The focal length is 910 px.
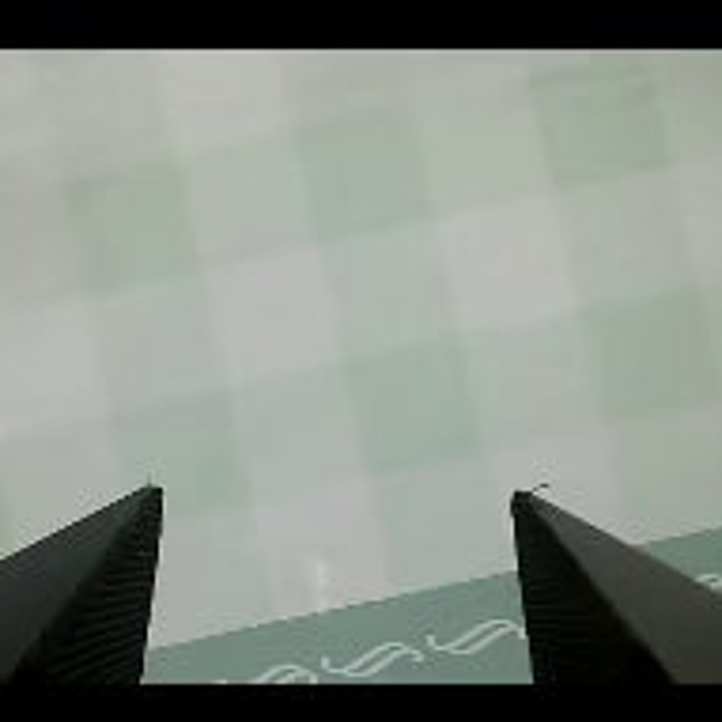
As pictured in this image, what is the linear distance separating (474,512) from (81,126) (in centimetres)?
18.0

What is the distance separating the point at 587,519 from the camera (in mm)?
294

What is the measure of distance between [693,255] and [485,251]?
67 mm

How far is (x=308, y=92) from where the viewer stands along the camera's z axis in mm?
298

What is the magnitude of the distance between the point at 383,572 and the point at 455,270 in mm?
101

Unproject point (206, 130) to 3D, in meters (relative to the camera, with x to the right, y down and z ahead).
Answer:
(-0.051, -0.076, 0.298)

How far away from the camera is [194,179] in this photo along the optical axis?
0.977ft

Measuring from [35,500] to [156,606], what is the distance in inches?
2.08

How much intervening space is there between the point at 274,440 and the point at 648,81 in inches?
6.63

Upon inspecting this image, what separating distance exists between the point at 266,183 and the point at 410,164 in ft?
0.155

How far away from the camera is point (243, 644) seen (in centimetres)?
29.3

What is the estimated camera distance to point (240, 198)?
0.298m

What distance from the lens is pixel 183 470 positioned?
29.5 cm

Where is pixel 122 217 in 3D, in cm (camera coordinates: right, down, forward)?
(-7.8, -4.7, 29.8)

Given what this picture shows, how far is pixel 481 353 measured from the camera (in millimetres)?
296

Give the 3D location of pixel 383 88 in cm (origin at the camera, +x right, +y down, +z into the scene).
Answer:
(0.7, -8.9, 29.8)

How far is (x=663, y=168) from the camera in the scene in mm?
297

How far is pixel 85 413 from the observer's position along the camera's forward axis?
0.972 ft
